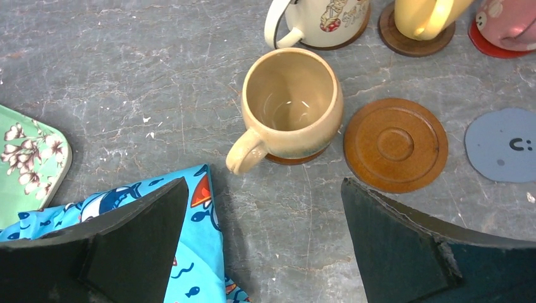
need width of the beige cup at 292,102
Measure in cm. roughly 9.1 cm
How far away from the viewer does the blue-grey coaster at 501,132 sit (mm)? roughly 295 mm
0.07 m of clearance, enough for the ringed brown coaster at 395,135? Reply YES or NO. NO
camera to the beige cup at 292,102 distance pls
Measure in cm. roughly 32.7 cm
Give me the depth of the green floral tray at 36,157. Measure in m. roughly 0.373 m
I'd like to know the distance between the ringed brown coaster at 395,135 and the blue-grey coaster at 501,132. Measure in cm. roughly 11.2 cm
